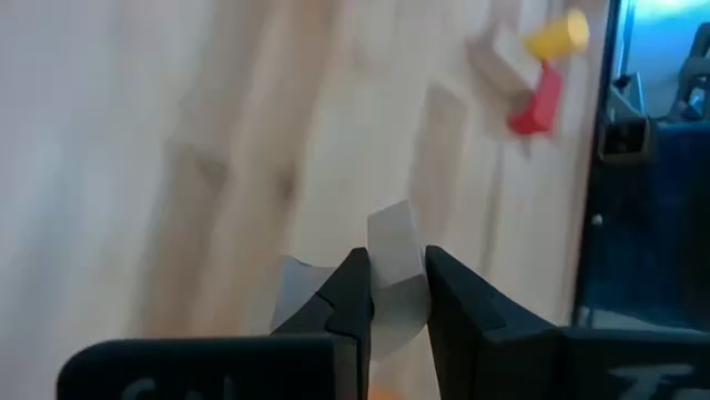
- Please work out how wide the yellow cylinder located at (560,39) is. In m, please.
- Roughly 0.031 m
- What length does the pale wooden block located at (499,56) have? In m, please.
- Roughly 0.066 m
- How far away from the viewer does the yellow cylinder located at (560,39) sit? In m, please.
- Roughly 0.302 m
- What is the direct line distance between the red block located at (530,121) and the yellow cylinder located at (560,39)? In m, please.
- Roughly 0.070 m
